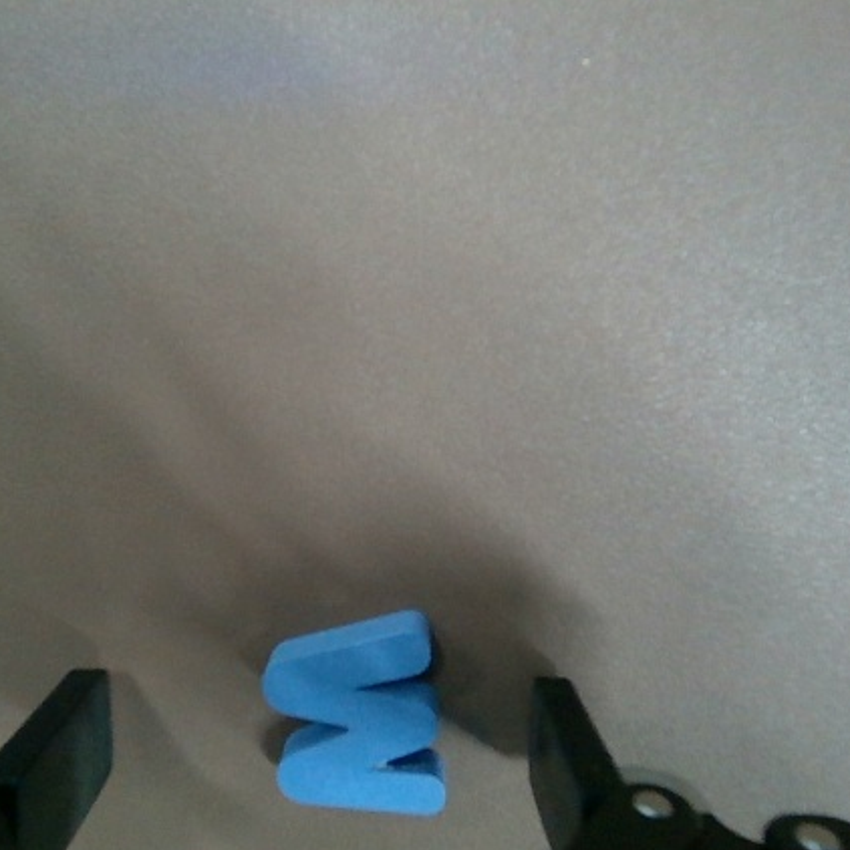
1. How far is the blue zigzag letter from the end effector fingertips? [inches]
0.9
